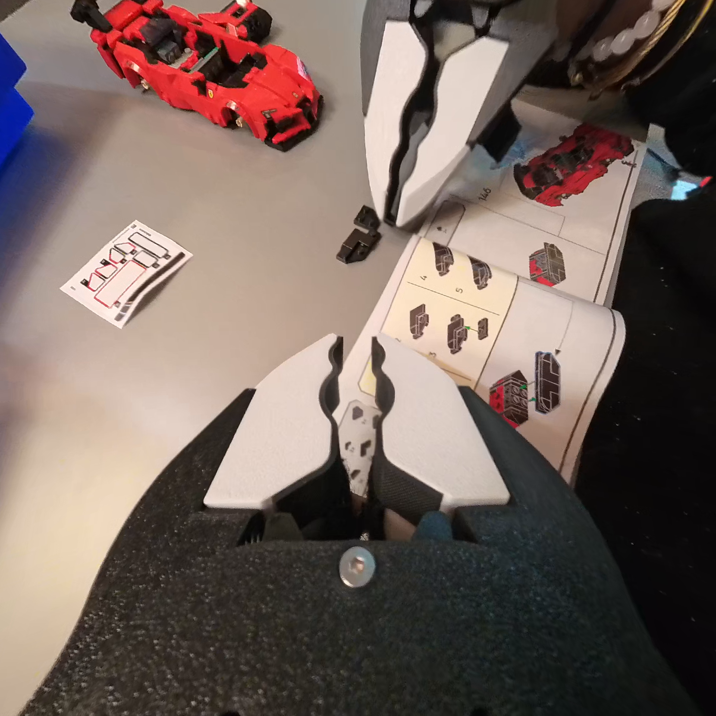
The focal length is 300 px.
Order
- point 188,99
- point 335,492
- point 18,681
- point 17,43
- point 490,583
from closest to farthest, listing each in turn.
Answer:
point 490,583
point 335,492
point 18,681
point 188,99
point 17,43

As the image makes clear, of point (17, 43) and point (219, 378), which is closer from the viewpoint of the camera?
point (219, 378)

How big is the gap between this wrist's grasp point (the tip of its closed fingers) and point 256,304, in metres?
0.09

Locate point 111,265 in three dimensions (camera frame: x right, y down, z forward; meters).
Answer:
(-0.162, -0.061, 0.198)

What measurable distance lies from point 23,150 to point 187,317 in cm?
20.1

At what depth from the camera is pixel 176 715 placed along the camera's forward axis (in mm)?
37

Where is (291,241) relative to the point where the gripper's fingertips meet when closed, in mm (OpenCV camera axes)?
(-45, -72, 63)

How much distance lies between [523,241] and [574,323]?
0.242 ft

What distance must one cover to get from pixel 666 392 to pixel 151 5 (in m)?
0.44

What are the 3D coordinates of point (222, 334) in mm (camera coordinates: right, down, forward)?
(-83, -15, 185)

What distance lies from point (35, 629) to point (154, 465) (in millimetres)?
82

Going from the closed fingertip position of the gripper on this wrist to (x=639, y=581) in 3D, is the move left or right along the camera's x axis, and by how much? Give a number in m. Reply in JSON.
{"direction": "right", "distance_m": 0.134}

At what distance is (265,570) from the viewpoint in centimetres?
4.9

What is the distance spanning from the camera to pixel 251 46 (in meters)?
0.23

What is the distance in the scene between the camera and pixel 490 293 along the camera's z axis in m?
0.17

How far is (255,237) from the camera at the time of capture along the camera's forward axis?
207mm

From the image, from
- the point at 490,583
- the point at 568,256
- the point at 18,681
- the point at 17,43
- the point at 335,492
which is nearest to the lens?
the point at 490,583

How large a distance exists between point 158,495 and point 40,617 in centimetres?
15.9

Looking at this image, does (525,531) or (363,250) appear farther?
(363,250)

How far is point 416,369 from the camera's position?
10.3 centimetres

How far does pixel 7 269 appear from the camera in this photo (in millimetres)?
197

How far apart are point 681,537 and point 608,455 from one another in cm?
4.2

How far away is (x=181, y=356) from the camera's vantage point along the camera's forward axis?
181mm

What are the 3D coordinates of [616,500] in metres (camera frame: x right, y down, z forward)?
(0.133, 0.074, 0.155)

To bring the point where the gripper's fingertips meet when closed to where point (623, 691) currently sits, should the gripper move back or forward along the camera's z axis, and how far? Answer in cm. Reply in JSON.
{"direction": "back", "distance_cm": 10.7}

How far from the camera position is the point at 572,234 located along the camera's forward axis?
8.17 inches
